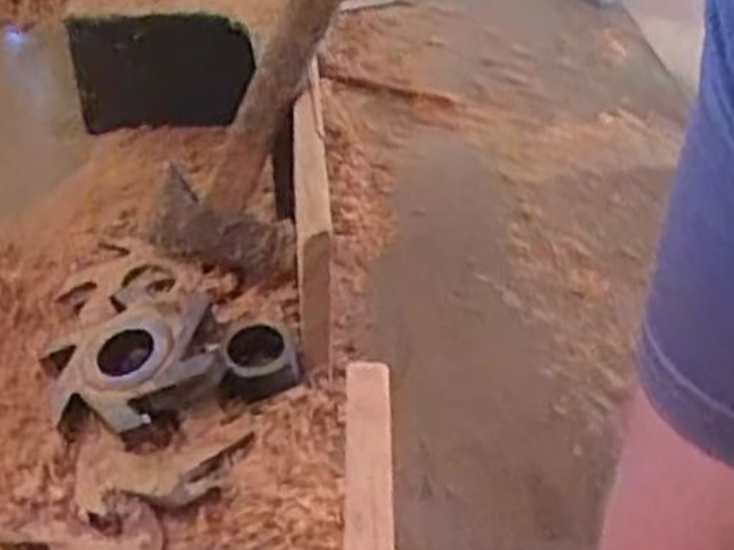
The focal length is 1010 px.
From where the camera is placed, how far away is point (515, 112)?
34.64 inches

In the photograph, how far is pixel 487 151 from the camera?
33.12 inches

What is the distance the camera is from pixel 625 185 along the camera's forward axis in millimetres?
794

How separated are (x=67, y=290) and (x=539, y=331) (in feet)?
1.03

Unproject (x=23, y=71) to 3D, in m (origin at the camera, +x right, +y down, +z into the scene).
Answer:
(-0.326, -0.193, 0.931)

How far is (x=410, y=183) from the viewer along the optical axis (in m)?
0.80

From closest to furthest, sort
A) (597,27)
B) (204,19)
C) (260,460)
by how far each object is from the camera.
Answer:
1. (260,460)
2. (204,19)
3. (597,27)

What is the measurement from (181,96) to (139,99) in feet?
0.14

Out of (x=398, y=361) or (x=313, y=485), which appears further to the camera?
(x=398, y=361)

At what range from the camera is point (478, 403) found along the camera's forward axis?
24.47 inches

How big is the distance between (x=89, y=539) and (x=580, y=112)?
1.842 feet

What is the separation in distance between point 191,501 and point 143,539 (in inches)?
1.27

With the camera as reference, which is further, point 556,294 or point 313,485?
point 556,294

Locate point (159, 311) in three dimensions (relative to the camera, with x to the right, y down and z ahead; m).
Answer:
(-0.129, 0.023, 0.620)

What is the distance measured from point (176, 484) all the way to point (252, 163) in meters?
0.21

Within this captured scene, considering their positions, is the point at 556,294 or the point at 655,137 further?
the point at 655,137

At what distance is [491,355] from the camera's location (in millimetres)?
653

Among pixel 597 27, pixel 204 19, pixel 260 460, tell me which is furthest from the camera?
pixel 597 27

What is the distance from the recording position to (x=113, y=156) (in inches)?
33.10

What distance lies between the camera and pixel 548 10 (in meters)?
1.00

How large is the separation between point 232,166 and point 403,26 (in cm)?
38.4

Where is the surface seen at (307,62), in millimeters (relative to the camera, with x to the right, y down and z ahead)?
(-38, -136, 638)

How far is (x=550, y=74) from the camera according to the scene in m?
0.93
